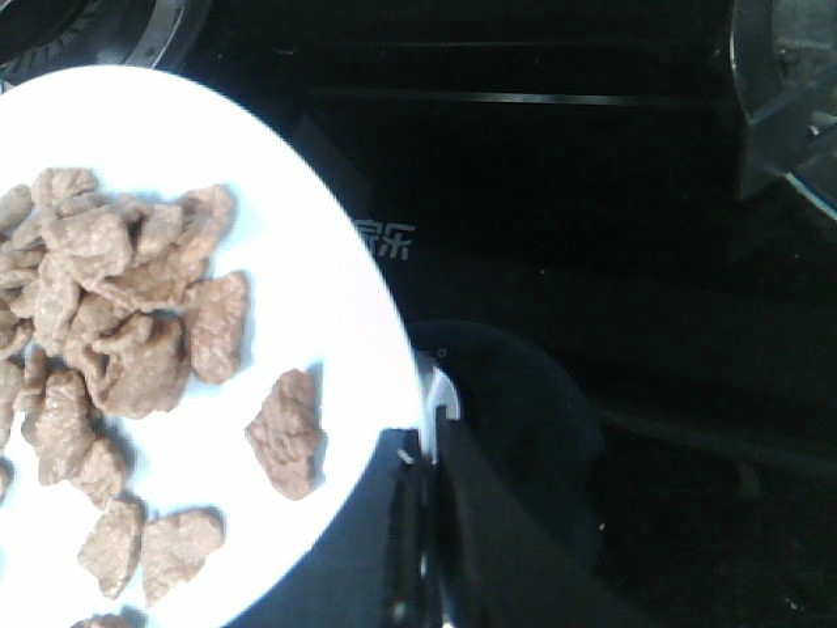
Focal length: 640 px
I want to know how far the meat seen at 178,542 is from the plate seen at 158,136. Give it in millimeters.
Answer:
89 millimeters.
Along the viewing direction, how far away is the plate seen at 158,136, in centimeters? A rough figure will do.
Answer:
14 centimeters.
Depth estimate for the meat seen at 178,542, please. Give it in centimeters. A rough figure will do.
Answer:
15 centimeters.
